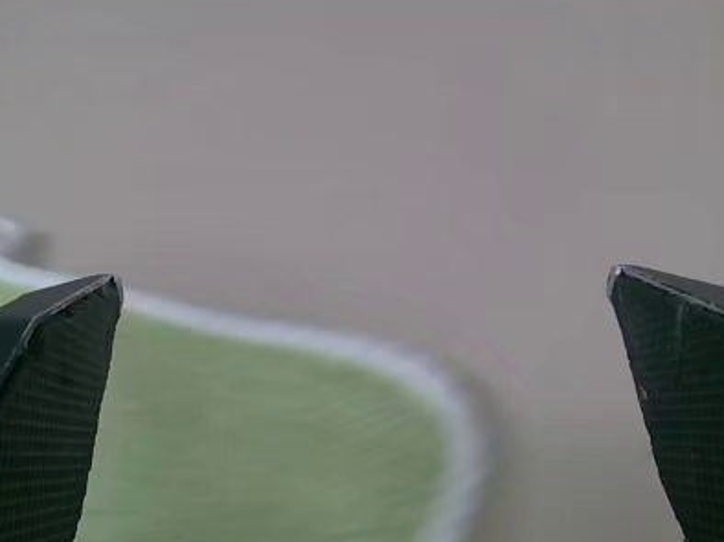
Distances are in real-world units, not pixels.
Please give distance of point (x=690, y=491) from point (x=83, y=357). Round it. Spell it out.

Seven centimetres

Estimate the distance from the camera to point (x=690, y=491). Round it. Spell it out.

Nine centimetres

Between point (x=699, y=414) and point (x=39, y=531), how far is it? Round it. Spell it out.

Seven centimetres

